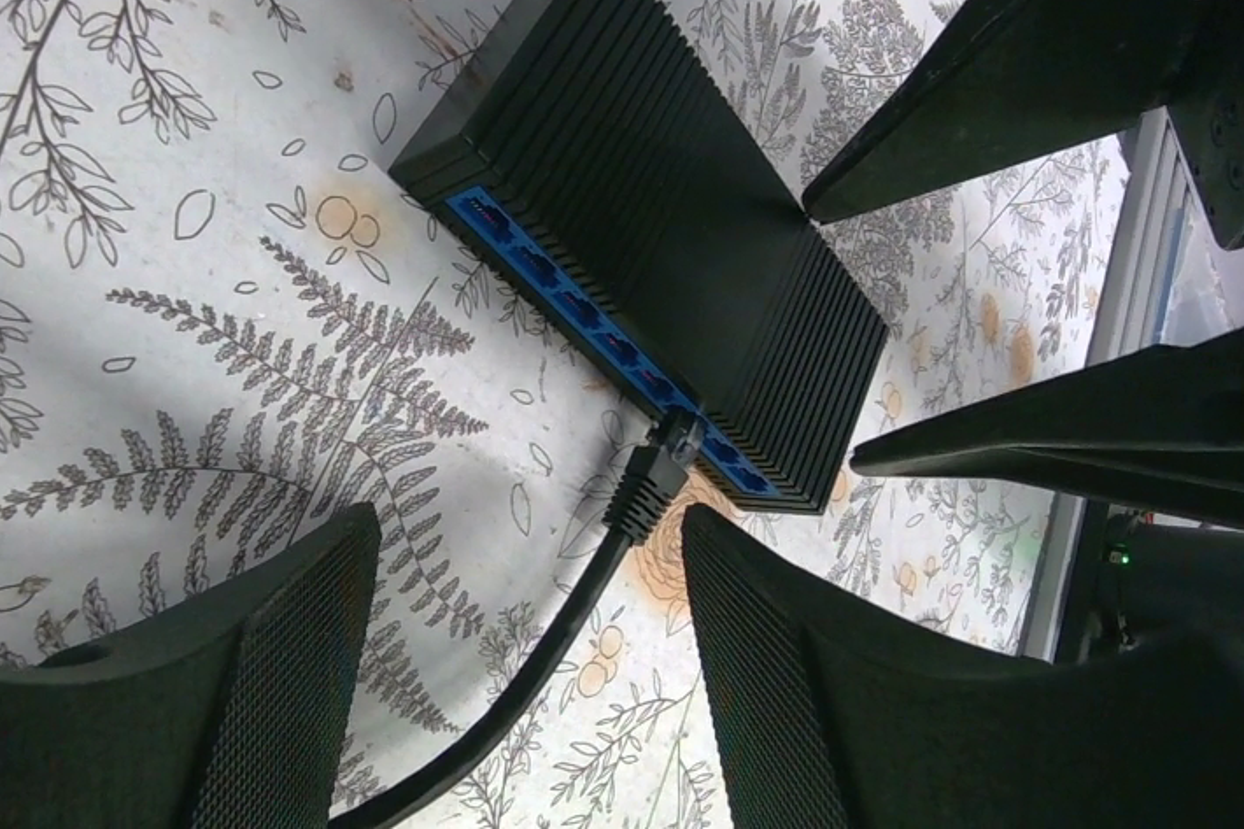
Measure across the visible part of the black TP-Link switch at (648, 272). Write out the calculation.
True size ≈ 6.8 cm
Opposite edges: (579, 346), (761, 154)
Size in the image = sqrt((761 - 579)^2 + (346 - 154)^2) = 265 px
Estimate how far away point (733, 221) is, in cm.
18.4
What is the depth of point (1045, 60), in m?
0.152
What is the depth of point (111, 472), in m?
0.126
